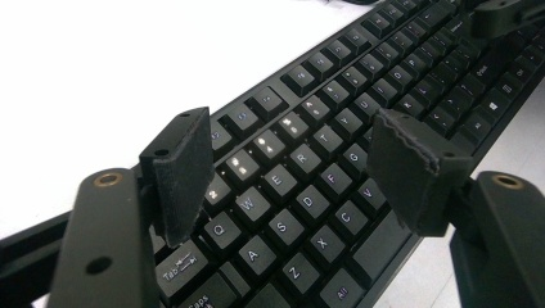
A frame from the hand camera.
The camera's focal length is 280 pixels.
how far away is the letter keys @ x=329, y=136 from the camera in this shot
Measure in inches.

6

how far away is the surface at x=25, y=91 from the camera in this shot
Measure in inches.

7

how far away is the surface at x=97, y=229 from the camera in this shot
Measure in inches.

2

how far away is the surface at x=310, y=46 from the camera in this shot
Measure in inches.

9

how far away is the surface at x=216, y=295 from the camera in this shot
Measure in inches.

5

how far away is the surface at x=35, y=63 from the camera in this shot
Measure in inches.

7

